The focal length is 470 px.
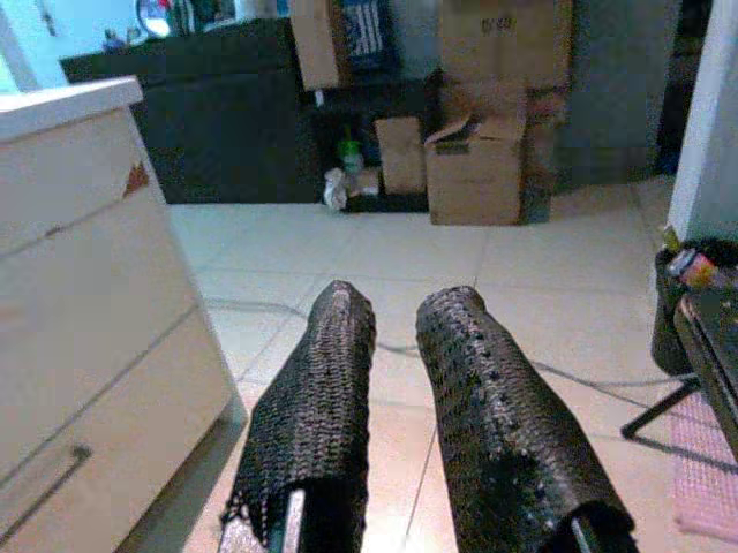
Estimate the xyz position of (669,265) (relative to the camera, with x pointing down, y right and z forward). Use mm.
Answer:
(-10, 613, 950)

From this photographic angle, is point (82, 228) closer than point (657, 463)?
Yes

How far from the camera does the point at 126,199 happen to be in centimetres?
76.5

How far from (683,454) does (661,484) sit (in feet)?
0.28

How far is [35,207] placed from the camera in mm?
631

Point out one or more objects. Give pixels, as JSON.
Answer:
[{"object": "thin cable", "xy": [577, 376]}]

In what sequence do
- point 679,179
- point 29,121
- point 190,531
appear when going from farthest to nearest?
point 679,179, point 190,531, point 29,121

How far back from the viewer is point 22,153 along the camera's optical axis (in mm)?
610

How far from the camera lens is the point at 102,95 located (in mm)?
709

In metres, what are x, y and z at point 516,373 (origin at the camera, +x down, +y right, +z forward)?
(0.015, 0.021, 0.068)

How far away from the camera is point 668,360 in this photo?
3.386 feet

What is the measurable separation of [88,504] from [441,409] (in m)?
0.89

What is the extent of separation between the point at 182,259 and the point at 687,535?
99.5cm

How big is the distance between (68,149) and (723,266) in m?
1.19

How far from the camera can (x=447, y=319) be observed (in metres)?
0.09

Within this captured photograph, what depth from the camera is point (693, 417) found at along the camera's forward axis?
3.036 feet

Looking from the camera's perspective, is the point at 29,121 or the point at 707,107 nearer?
the point at 29,121

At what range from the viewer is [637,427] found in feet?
2.92
